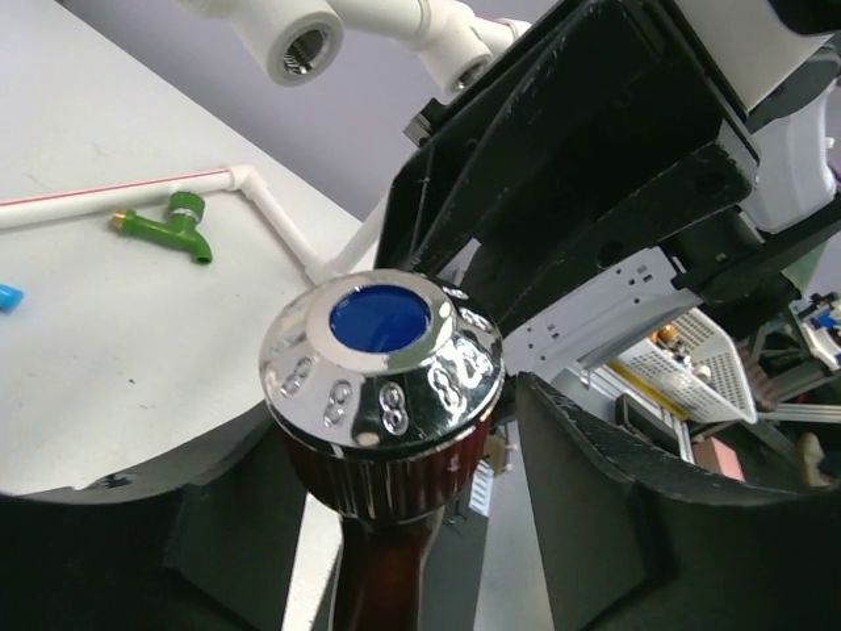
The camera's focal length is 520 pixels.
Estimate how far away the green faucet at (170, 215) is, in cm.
61.3
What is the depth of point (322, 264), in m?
0.664
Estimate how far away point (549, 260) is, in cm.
16.7
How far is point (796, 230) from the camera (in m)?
0.401
